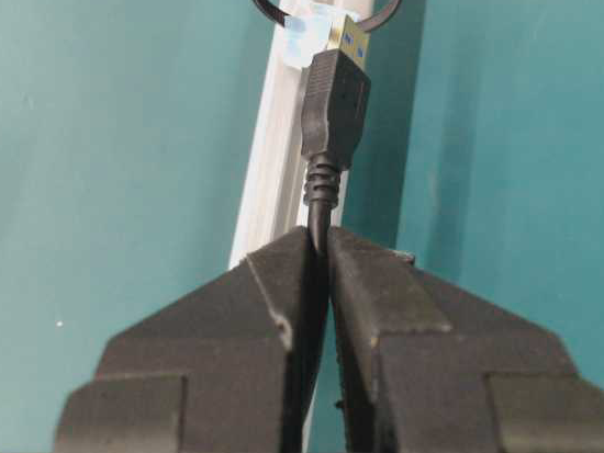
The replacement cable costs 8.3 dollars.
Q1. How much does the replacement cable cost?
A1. 8.3 dollars

Q2. How far into the scene is pixel 304,63, counting from the camera? Use a full sentence.
A2. The distance from the camera to pixel 304,63 is 0.215 m.

Q3. How far back from the lens is pixel 187,78? Use a full sentence.
A3. As far as I can tell, pixel 187,78 is 0.245 m from the camera.

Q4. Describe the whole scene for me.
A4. Two dark gripper fingers hold a black cable that ends in a USB plug with a metal tip. Behind it, a long white strip runs across a teal surface. Part of another dark cable curves into view at the top.

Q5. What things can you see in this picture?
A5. A black cable with a USB plug, dark gripper fingers, a long white strip, part of another dark cable and a teal surface.

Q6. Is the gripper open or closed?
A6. The gripper is closed on the black cable.

Q7. At what distance from the camera does the point @ 280,149 appear? Use a full sentence.
A7. The point @ 280,149 lies at roughly 0.213 m from the camera.

